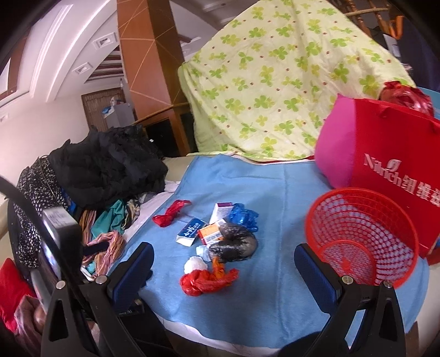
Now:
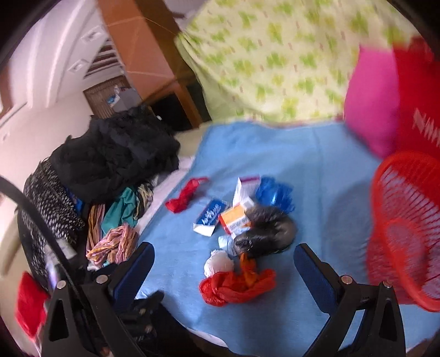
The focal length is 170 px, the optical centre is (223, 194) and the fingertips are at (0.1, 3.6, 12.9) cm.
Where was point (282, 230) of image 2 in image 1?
[246, 243]
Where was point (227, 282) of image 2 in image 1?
[202, 277]
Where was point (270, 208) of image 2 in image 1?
[238, 226]
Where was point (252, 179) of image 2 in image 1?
[226, 205]
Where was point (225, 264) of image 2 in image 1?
[200, 265]
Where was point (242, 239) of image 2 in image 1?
[215, 247]
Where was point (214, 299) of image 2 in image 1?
[192, 289]
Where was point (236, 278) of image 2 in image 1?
[208, 275]
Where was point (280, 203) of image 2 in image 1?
[246, 223]
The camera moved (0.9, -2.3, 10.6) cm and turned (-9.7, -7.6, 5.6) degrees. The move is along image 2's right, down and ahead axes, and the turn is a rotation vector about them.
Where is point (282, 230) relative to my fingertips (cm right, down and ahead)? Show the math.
In image 1: (246, 243)
Lens distortion: small
Without the rotation = (246, 243) rotated by (9.7, 7.6, -5.6) degrees = (272, 210)
Disparity in y = 210 - 230 = -20 px
Pixels from centre = 210 - 194 = 16 px
Depth = (focal length * move down - pixels from centre * move ahead) / disparity = (170 * (-2.3) - 16 * 10.6) / (-20) = (-391 - 169.6) / (-20) = -560.6 / (-20) = 28.0 cm
Right of the camera ~ 10.4 cm
Down from the camera ~ 6.4 cm
Offset = (right, down, depth) - fingertips = (10.4, 6.4, 28.0) - (0.1, 3.6, 12.9) = (10.3, 2.8, 15.1) cm
Between the fingers? no
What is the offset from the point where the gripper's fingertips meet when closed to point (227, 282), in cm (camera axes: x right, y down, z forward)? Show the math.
In image 1: (202, 277)
Lens distortion: large, but it mostly cancels out here
Without the rotation = (202, 277) rotated by (9.7, 7.6, -5.6) degrees = (232, 244)
Disparity in y = 244 - 282 = -38 px
Pixels from centre = 244 - 194 = 50 px
Depth = (focal length * move down - pixels from centre * move ahead) / disparity = (170 * (-2.3) - 50 * 10.6) / (-38) = (-391 - 530) / (-38) = -921 / (-38) = 24.2 cm
Right of the camera ~ 0.7 cm
Down from the camera ~ 13.9 cm
Offset = (right, down, depth) - fingertips = (0.7, 13.9, 24.2) - (0.1, 3.6, 12.9) = (0.6, 10.3, 11.3) cm
Between the fingers? no
